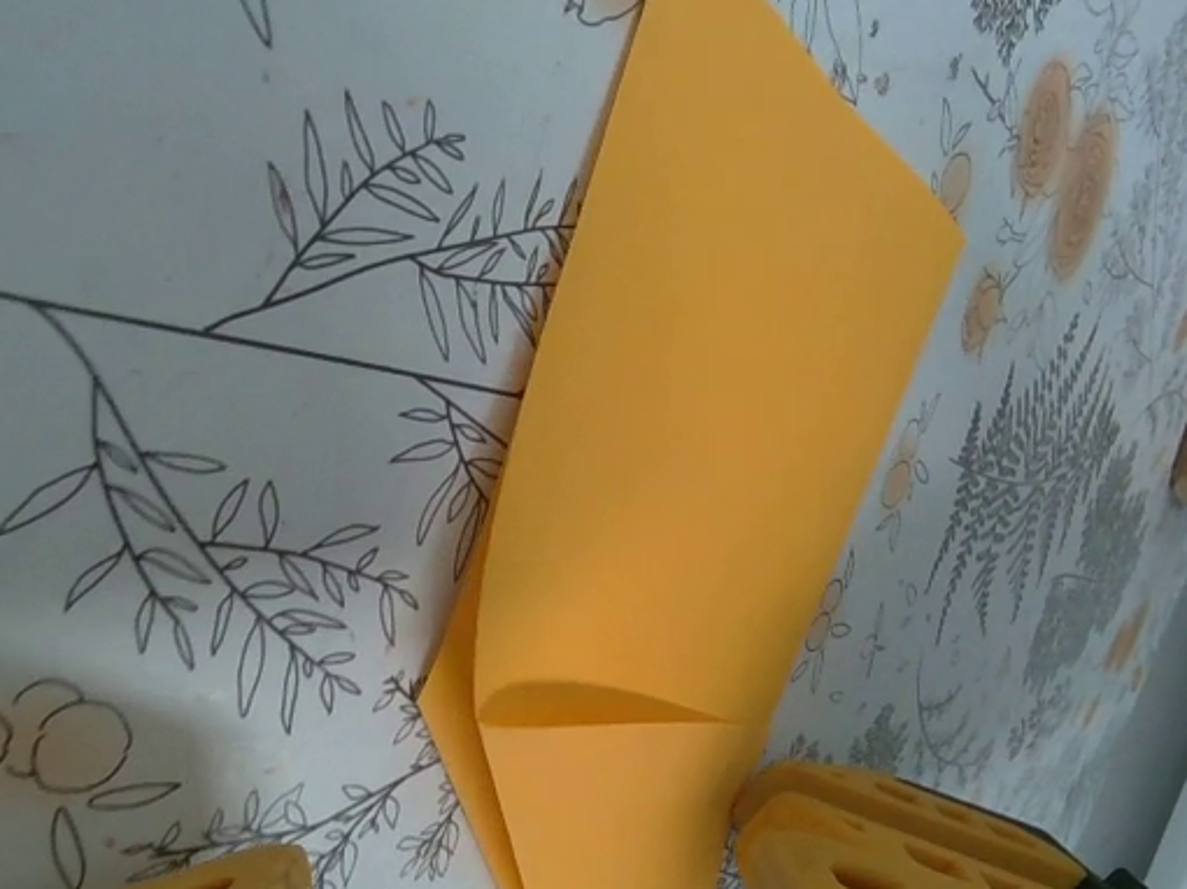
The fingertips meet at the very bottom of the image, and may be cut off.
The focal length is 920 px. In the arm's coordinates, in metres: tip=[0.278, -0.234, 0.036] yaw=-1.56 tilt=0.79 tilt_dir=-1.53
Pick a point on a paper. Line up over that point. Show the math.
Paper: pixel (762, 257)
Spot straight below the gripper: (371, 768)
Error right in the image ≈ 0.074 m
Error up in the image ≈ 0.052 m
Image right, in the arm's axes = (cos(yaw), sin(yaw)) = (cos(-1.56), sin(-1.56)) = (0.011, -1.000)
Image up, in the arm's axes = (-sin(yaw), cos(yaw)) = (1.000, 0.011)
Move = error right × image right + error up × image up = 0.074 × (0.011, -1.000) + 0.052 × (1.000, 0.011) = (0.053, -0.073) m
New position = tip + move = (0.278, -0.234) + (0.053, -0.073) = (0.331, -0.307) m
Distance to move = √(0.053² + (-0.073)²) = 0.090 m
Lined up before moving (within 0.02 m)? 0.090 ≥ 0.02, so no
